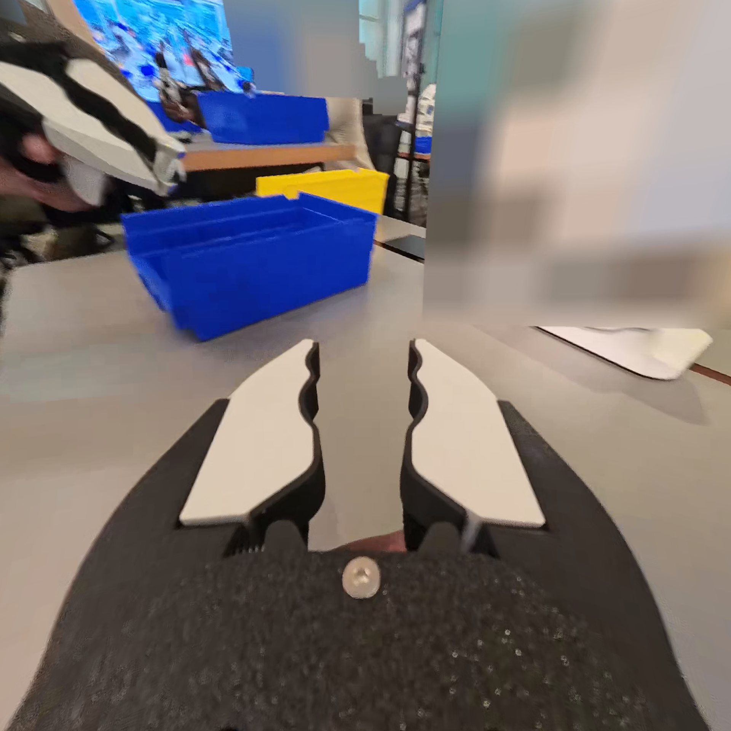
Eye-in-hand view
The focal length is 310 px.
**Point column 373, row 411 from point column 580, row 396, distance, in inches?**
About 8.1 in.

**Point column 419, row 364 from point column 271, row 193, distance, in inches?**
About 28.5 in.

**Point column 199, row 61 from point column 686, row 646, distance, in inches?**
About 160.0 in.

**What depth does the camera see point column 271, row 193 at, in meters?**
About 0.682 m.

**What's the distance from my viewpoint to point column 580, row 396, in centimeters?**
About 30.2 cm.

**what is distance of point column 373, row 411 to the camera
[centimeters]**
About 28.3 cm.

